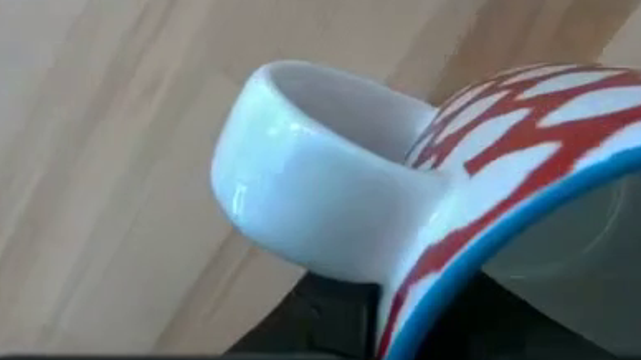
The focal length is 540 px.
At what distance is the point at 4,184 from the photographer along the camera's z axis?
189 mm

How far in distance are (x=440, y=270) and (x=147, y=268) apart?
14.7 centimetres

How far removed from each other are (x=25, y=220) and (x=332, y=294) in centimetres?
15.8

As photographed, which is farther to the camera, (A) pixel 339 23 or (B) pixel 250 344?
(A) pixel 339 23

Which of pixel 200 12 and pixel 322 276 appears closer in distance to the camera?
pixel 322 276

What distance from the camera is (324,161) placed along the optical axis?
0.077 meters

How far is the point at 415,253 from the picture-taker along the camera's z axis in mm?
74

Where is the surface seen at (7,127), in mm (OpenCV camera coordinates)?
(-104, -18, 182)

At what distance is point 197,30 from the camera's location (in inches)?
6.28

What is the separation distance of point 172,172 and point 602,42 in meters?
0.134

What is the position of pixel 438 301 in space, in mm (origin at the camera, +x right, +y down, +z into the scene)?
(14, 15, 64)

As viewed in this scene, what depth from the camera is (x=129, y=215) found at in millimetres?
184

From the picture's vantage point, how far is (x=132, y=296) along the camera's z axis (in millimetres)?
195

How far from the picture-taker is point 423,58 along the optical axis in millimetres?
151

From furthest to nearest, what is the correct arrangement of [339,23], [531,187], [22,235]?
[22,235]
[339,23]
[531,187]

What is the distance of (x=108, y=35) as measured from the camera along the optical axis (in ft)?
0.541

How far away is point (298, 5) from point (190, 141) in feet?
0.180

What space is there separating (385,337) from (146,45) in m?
0.130

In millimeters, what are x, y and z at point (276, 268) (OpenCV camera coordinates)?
(-14, 29, 182)

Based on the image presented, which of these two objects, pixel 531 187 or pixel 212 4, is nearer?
pixel 531 187

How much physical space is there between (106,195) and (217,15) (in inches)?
2.87

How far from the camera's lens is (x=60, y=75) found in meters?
0.172

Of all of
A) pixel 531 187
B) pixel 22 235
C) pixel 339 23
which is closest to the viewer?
pixel 531 187
